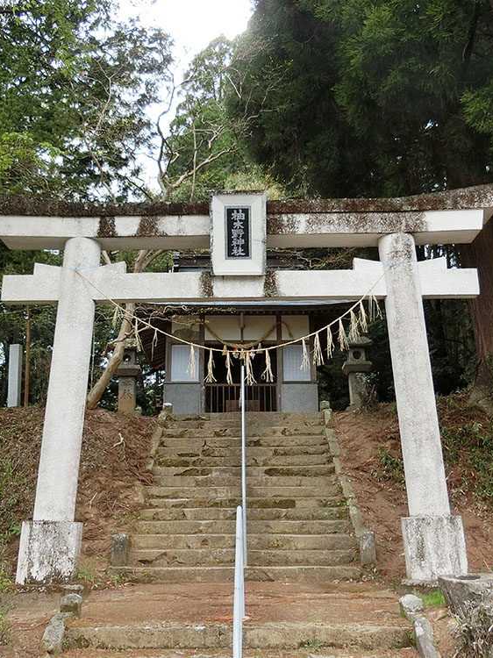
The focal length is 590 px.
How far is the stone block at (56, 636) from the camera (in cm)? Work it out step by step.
Endpoints: (61, 610), (48, 655)
Physical size: about 35.5 cm
Size in the image = sqrt((61 - 48)^2 + (655 - 610)^2) = 47 px
Depth = focal length * physical size / size in the image = 590 * 35.5 / 47 = 445.6 cm
